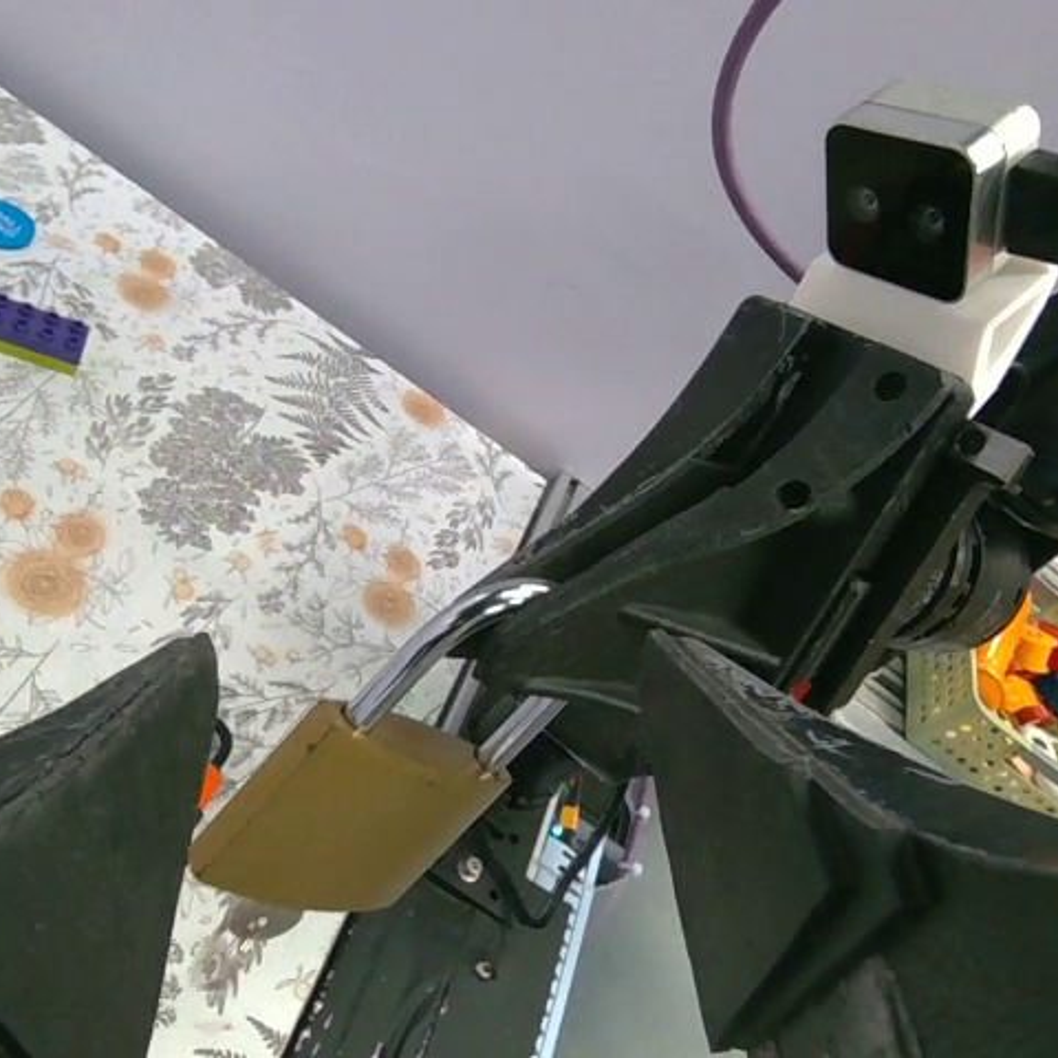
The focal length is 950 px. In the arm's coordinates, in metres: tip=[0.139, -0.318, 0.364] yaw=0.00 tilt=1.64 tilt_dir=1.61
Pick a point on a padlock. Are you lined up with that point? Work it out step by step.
Padlock: at (373, 787)
Spot straight below the gripper: (233, 881)
Error right in the image ~ 0.021 m
Error up in the image ~ 0.017 m
Image right, in the arm's axes = (cos(yaw), sin(yaw)) = (cos(0.00), sin(0.00)) = (1.000, 0.000)
Image up, in the arm's axes = (-sin(yaw), cos(yaw)) = (0.000, 1.000)
Move = error right * image right + error up * image up = 0.021 * (1.000, 0.000) + 0.017 * (0.000, 1.000) = (0.021, 0.017) m
Goal = tip + move = (0.139, -0.318) + (0.021, 0.017) = (0.160, -0.301) m
Length of the move = sqrt(0.021**2 + 0.017**2) = 0.027 m
Lined up (within 0.02 m)? 0.027 >= 0.02, so no
